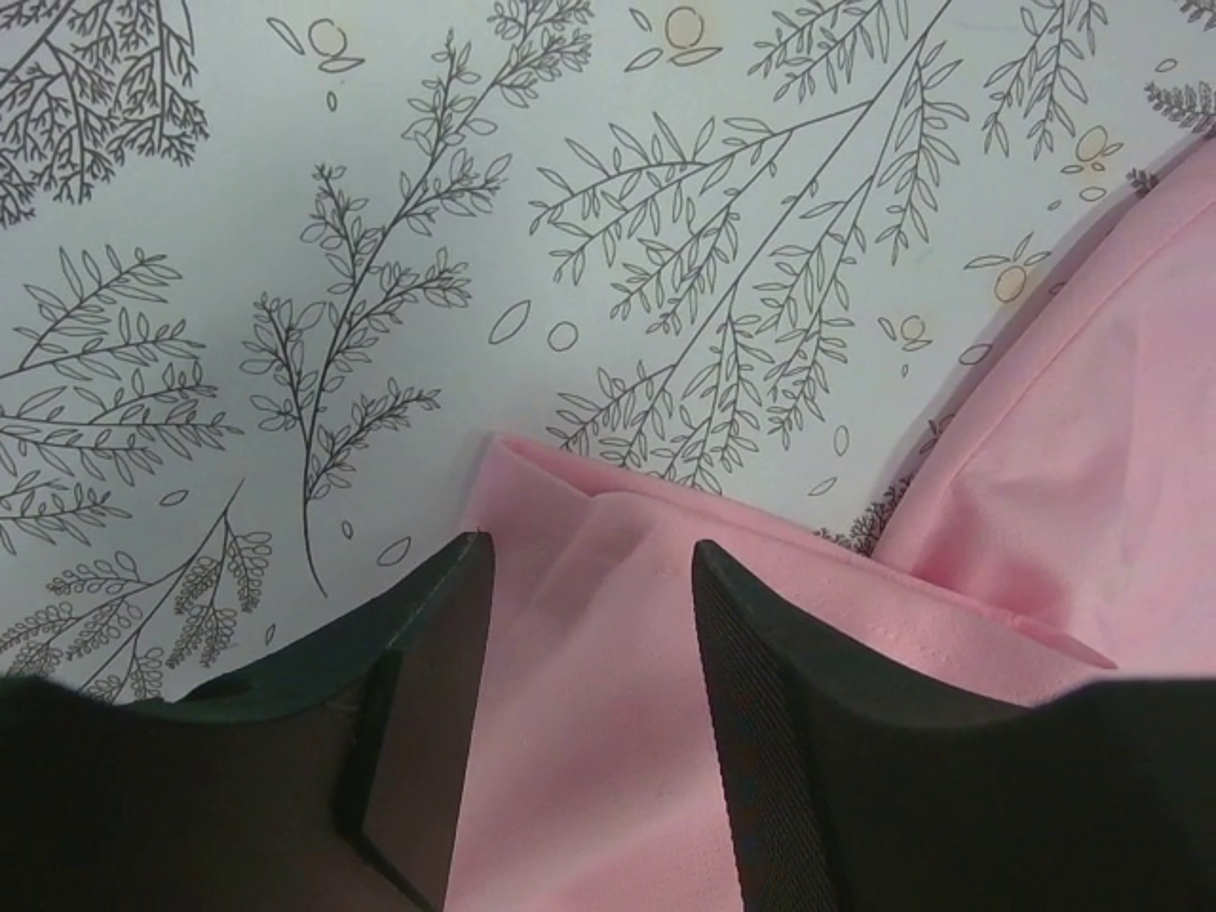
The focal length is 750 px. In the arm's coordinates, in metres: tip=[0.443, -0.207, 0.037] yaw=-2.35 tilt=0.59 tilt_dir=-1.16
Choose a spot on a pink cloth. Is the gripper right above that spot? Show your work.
Pink cloth: pixel (1070, 474)
Going straight down, the gripper lands at: (570, 524)
Offset right in the picture ≈ 0.131 m
Offset up in the picture ≈ 0.001 m
Picture right, in the arm's axes = (cos(yaw), sin(yaw)) = (cos(-2.35), sin(-2.35)) = (-0.703, -0.711)
Picture up, in the arm's axes = (-sin(yaw), cos(yaw)) = (0.711, -0.703)
Move = offset right * picture right + offset up * picture up = 0.131 * (-0.703, -0.711) + 0.001 * (0.711, -0.703) = (-0.091, -0.094) m
Target = tip + move = (0.443, -0.207) + (-0.091, -0.094) = (0.352, -0.301) m
Length of the move = sqrt((-0.091)^2 + (-0.094)^2) = 0.131 m
Lined up (within 0.02 m)? 0.131 >= 0.02, so no
